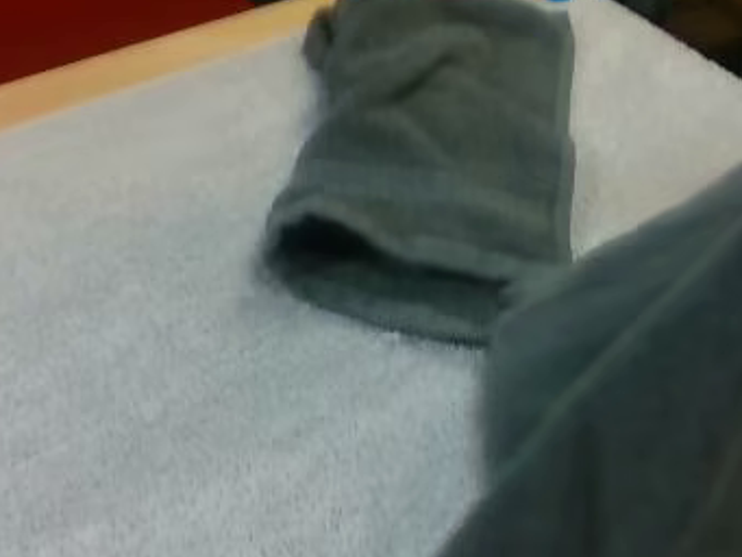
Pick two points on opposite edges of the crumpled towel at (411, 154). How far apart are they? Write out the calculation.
True size ≈ 13.1 cm
Edges: (310, 134), (573, 188)
Size in the image = √((573 - 310)² + (188 - 134)²) = 268 px
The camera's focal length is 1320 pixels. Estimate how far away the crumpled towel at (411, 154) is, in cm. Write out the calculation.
Depth = focal length × true size / size in the image = 1320 × 13.1 / 268 = 64.5 cm
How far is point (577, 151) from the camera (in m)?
0.699
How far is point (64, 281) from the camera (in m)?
0.576
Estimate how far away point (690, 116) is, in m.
0.736
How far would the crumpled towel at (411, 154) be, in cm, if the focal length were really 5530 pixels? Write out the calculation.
Depth = focal length × true size / size in the image = 5530 × 13.1 / 268 = 270.3 cm
